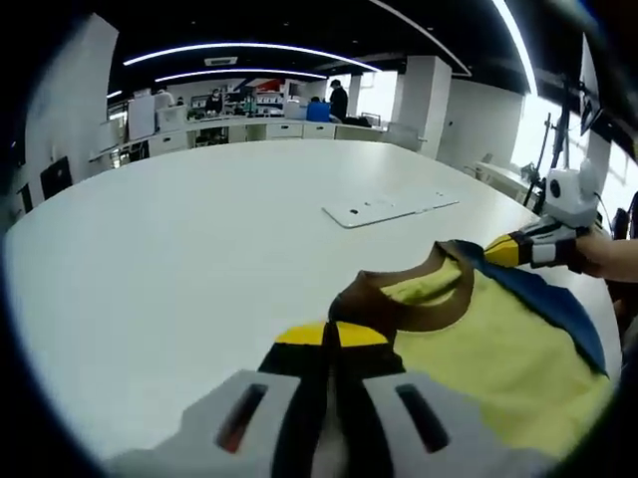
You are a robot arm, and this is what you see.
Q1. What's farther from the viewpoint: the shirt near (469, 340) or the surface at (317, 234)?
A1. the surface at (317, 234)

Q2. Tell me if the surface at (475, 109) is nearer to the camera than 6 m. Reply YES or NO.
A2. YES

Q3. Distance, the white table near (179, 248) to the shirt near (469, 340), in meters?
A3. 0.257 m

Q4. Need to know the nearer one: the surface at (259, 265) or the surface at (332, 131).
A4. the surface at (259, 265)

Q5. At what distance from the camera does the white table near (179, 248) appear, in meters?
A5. 0.166 m

